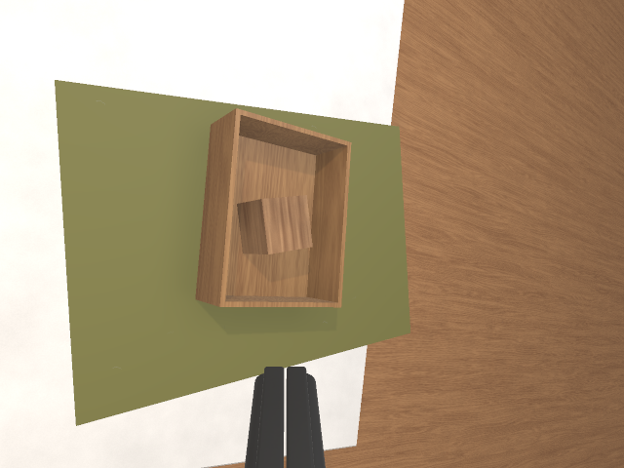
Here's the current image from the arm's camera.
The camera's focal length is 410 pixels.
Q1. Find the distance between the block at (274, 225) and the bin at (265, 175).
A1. 0.07 m

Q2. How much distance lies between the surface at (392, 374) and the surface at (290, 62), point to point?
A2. 1.32 m

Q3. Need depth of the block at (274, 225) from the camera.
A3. 0.35 m

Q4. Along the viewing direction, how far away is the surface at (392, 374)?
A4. 1.50 m

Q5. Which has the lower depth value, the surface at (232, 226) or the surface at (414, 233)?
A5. The surface at (232, 226)

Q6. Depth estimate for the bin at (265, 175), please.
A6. 0.40 m

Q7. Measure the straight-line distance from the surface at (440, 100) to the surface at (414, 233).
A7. 0.57 m

